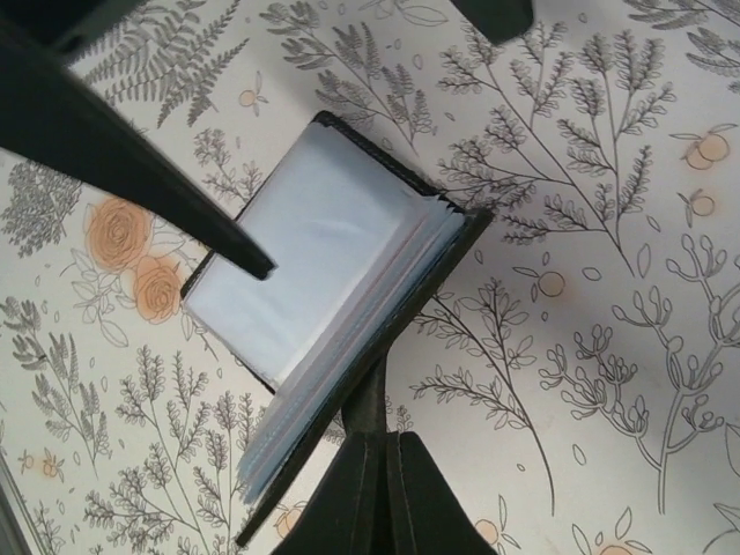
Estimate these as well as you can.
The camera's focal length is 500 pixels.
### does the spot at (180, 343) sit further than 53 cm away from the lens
No.

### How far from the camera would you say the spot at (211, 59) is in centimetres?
Roughly 24.2 cm from the viewpoint.

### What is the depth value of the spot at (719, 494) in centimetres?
The depth is 14.9 cm.

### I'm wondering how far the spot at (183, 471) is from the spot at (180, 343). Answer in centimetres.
Looks like 5.5 cm.

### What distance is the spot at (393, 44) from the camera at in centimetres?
Somewhere near 21.0 cm.

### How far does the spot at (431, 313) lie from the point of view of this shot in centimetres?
Roughly 18.8 cm.

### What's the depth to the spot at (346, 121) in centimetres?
The depth is 21.2 cm.

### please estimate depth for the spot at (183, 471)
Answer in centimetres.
Around 21.3 cm.

